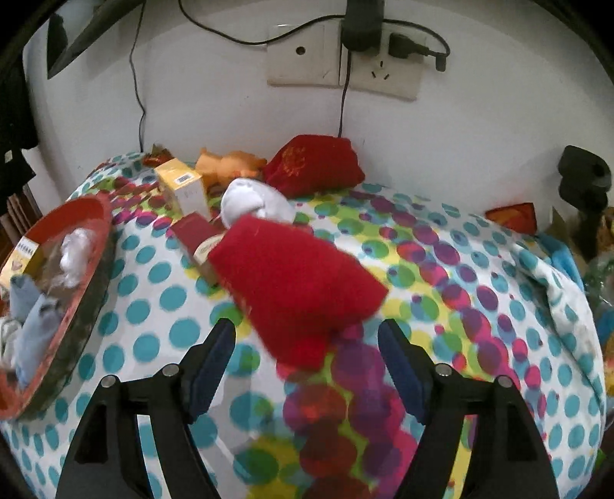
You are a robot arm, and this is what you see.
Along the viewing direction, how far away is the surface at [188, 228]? about 172mm
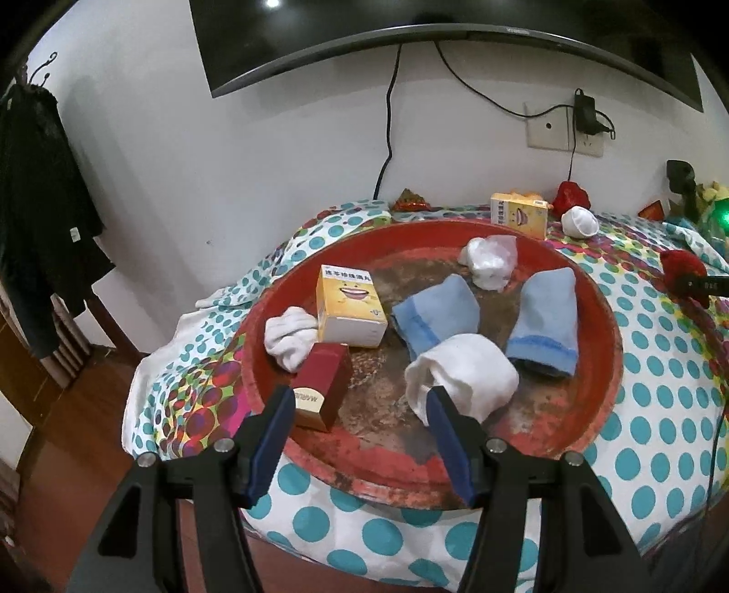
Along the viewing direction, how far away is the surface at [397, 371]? about 216mm
